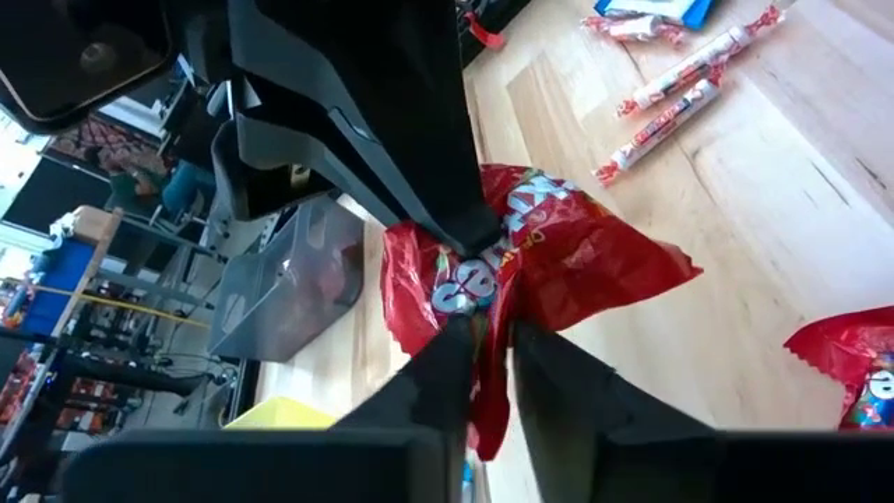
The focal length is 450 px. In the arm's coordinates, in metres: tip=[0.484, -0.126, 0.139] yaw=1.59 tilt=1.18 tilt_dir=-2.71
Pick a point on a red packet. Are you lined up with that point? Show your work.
Red packet: at (573, 266)
Where the gripper would land if it went straight down: (711, 447)
Gap right in the picture ≈ 0.020 m, ignoring height (the point only appears left of the landing spot because of the viewpoint)
Gap up in the picture ≈ 0.014 m
Picture right, in the arm's axes = (cos(yaw), sin(yaw)) = (cos(1.59), sin(1.59)) = (-0.019, 1.000)
Picture up, in the arm's axes = (-sin(yaw), cos(yaw)) = (-1.000, -0.019)
Move = gap right * picture right + gap up * picture up = 0.020 * (-0.019, 1.000) + 0.014 * (-1.000, -0.019) = (-0.014, 0.020) m
Goal = tip + move = (0.484, -0.126) + (-0.014, 0.020) = (0.470, -0.106) m
Distance to move = sqrt((-0.014)^2 + 0.020^2) = 0.024 m
Lined up (within 0.02 m)? 0.024 >= 0.02, so no
